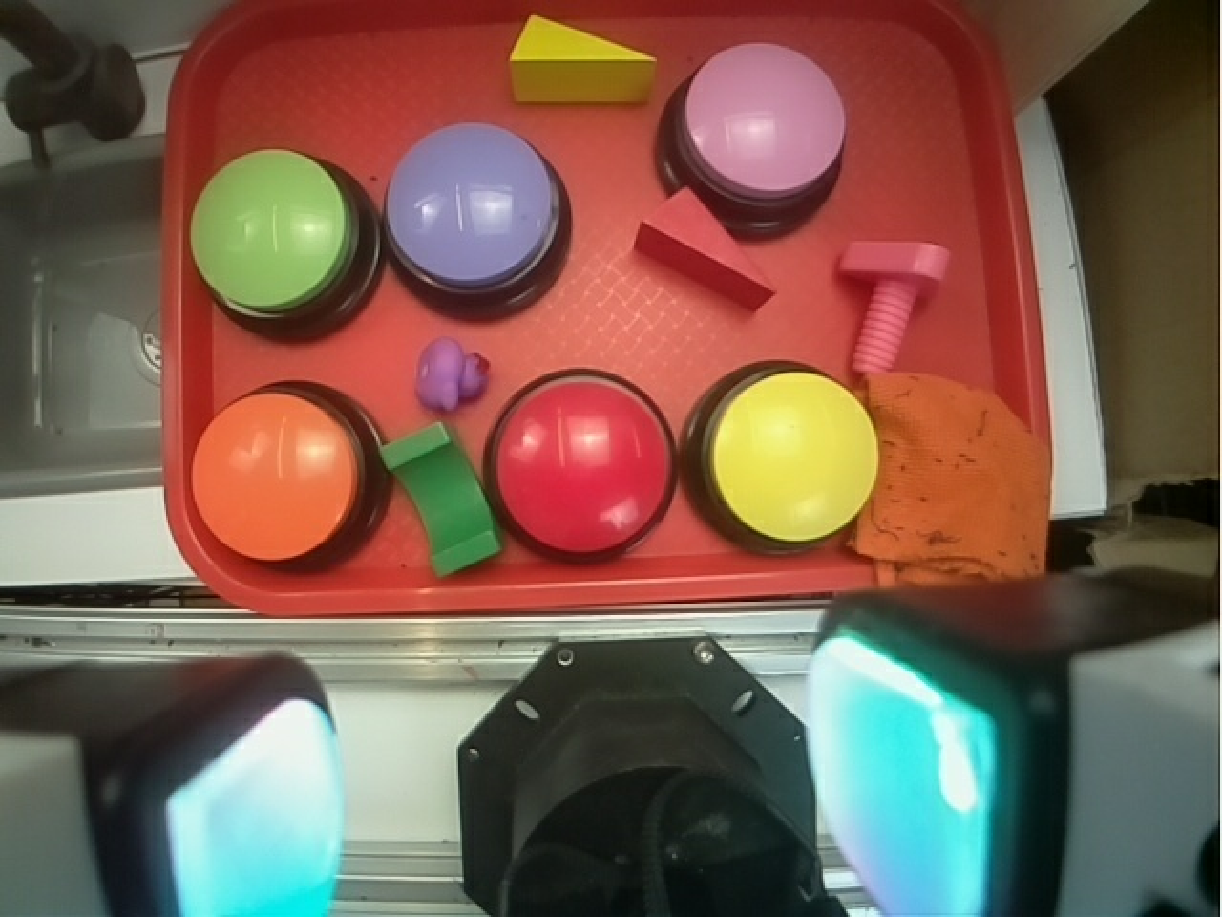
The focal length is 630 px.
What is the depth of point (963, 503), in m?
0.292
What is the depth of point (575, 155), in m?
0.315
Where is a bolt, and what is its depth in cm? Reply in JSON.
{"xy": [890, 297], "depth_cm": 30.1}
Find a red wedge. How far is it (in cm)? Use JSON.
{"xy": [701, 243], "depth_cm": 29.6}
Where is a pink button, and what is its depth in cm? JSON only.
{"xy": [764, 119], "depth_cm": 27.7}
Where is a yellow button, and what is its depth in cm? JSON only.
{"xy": [787, 455], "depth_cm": 27.9}
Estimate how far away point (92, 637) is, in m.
0.317
